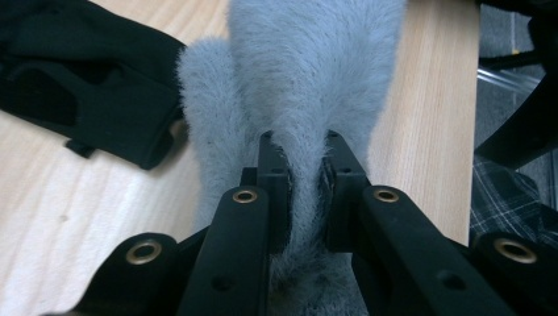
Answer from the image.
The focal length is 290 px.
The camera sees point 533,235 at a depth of 0.254 m.
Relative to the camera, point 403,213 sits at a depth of 0.070 m.
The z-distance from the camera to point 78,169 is 0.168 m.
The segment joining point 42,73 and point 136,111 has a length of 0.062 m.
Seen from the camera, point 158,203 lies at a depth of 0.167 m.
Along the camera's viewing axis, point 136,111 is 0.167 m out.
